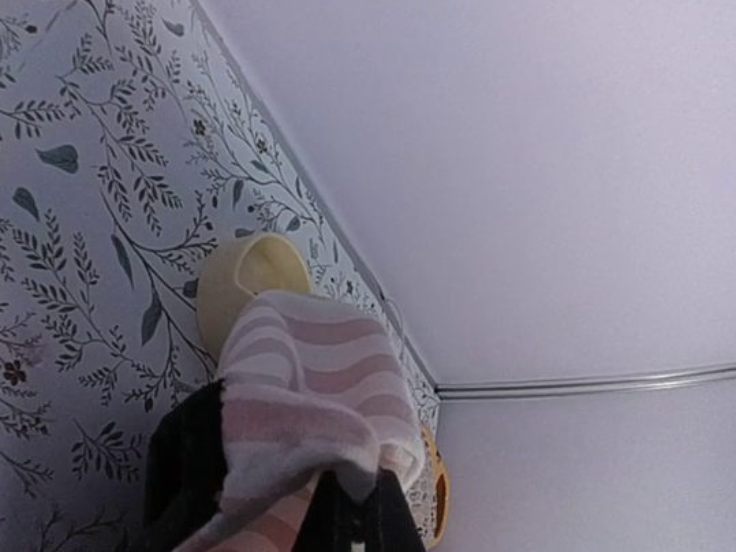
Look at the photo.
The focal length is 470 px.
Tell me if pixel (671,493) is nearer to the camera than 500 millimetres.

No.

Compute the depth of pixel (590,126) in camera coordinates. (Unit: millimetres) Just the number.

435

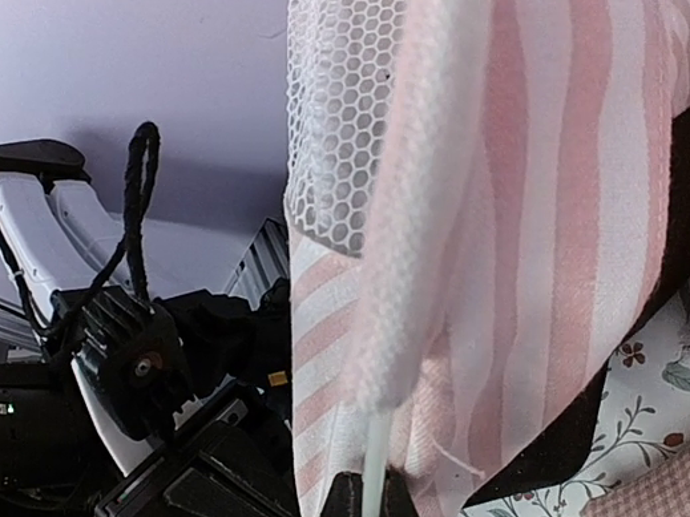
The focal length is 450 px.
Tell me if pixel (594,475) is nearer to the camera than 400 millimetres.

Yes.

Compute the depth of pixel (51,488) in camera coordinates. (Unit: millimetres) Just the number.

189

